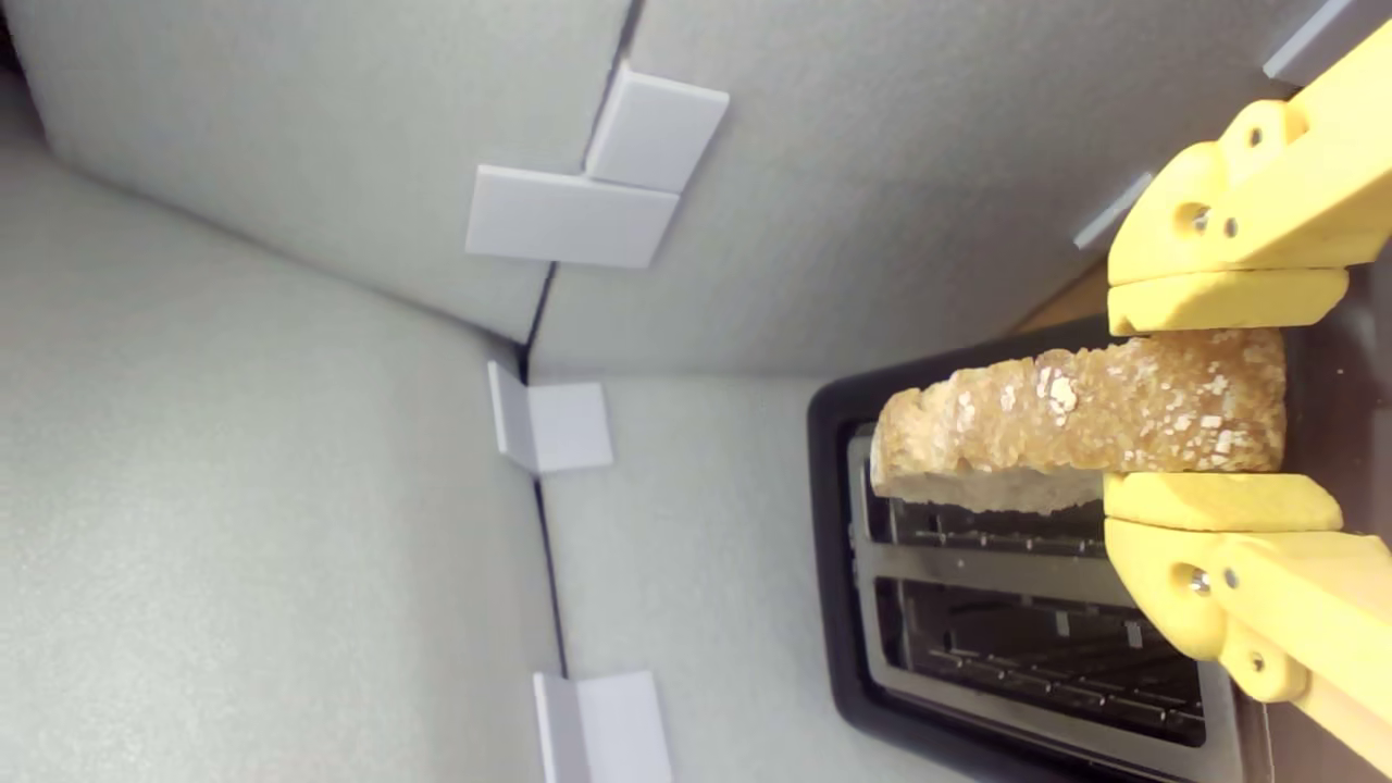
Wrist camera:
[INFO] the white block near (x=548, y=215) span: 120 mm
[INFO] the white block near (x=548, y=215) z-depth: 492 mm
